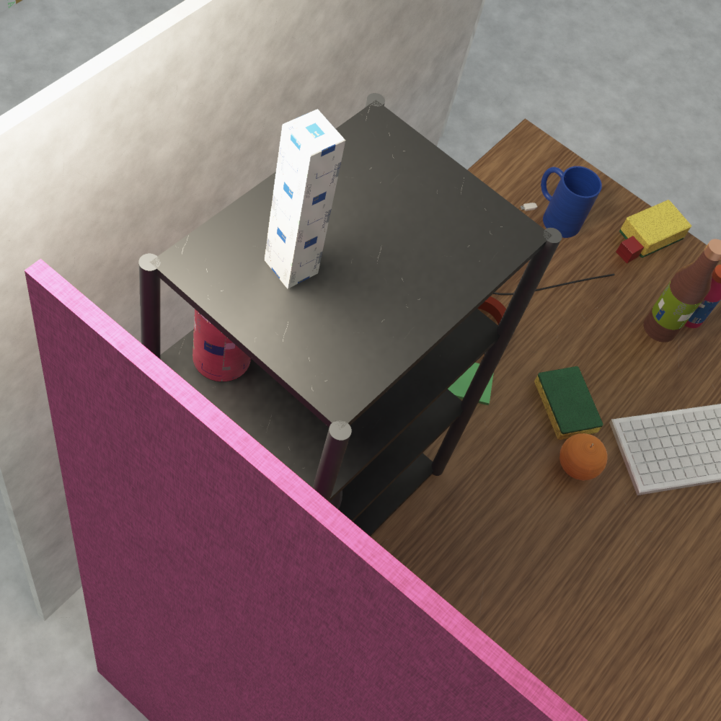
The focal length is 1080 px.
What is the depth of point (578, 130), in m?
3.235
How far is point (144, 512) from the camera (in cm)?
127.8
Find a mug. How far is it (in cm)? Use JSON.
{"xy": [570, 199], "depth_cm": 186.1}
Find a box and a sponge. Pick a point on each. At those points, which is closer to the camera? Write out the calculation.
Box: pixel (303, 197), depth ≈ 95.6 cm
Sponge: pixel (656, 227), depth ≈ 193.6 cm
Depths: 95.6 < 193.6
Closer: box
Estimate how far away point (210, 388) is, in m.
1.223
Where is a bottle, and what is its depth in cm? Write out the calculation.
Location: (683, 295)
Edges: (672, 279), (702, 300)
Size in pixels = √((702 − 672)² + (300 − 279)²) = 37 px
Physical size ≈ 5.9 cm
Depth = focal length × physical size / size in pixels = 1080 × 5.9 / 37 = 172.2 cm
